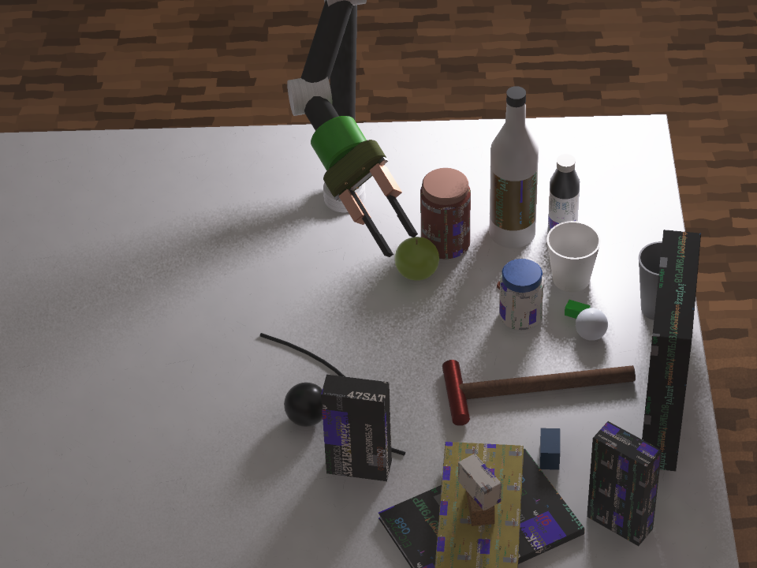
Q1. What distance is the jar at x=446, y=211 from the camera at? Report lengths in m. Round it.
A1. about 3.3 m

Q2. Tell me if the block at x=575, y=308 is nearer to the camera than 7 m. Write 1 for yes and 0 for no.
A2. 1

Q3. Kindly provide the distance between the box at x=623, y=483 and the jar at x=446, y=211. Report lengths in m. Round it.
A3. about 0.6 m

